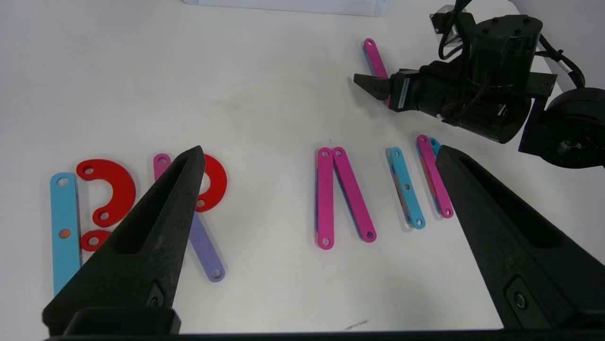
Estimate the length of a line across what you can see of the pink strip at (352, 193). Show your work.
Real size ≈ 12.8 cm
Edge pixels: (335, 148), (371, 242)
Size in the image = √((371 − 335)² + (242 − 148)²) = 101 px
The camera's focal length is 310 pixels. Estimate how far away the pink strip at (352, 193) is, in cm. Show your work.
Distance from the camera = focal length × real size ÷ size in the image = 310 × 12.8 ÷ 101 = 39.3 cm
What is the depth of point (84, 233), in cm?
29.2
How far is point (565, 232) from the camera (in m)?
0.507
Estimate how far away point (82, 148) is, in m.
0.318
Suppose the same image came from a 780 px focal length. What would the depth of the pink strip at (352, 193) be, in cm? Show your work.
Distance from the camera = focal length × real size ÷ size in the image = 780 × 12.8 ÷ 101 = 98.9 cm
